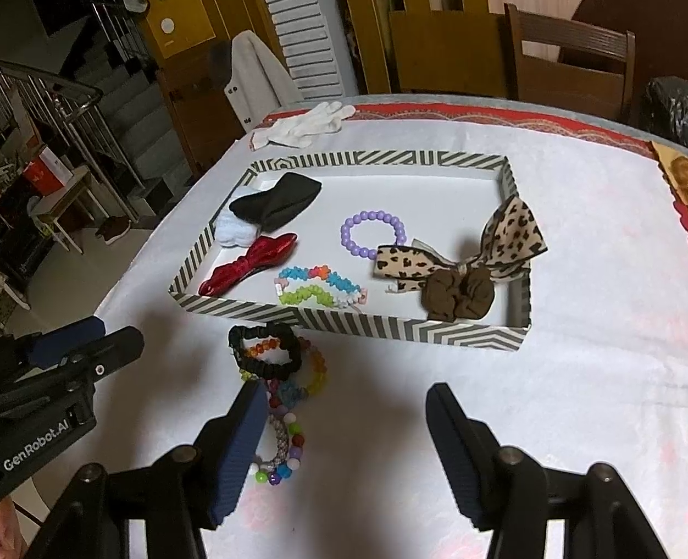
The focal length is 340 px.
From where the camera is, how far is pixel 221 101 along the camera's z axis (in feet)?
3.25

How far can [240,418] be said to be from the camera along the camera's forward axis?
9.0 centimetres

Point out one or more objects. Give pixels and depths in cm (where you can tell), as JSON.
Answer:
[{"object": "striped tray", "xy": [358, 324], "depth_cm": 25.7}, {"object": "rainbow bead bracelet", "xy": [317, 365]}, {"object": "black scrunchie", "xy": [271, 369], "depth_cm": 26.2}]

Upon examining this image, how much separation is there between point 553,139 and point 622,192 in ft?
0.47

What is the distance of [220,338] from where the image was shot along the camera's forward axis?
30.5 cm

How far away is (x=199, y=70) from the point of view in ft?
3.03

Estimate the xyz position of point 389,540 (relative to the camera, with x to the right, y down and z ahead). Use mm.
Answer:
(30, 171, 172)

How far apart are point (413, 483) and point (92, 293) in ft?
7.38

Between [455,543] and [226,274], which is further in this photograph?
[226,274]

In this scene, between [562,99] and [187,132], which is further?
[187,132]

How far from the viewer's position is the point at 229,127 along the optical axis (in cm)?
106.1

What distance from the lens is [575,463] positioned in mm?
171

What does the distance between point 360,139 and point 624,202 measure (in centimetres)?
39.2

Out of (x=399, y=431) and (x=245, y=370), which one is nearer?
(x=399, y=431)

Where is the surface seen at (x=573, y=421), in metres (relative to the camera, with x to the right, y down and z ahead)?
(0.171, 0.102, 0.190)

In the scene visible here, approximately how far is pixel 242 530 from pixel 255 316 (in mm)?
184

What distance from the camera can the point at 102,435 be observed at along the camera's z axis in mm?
259

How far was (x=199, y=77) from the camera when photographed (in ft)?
3.08
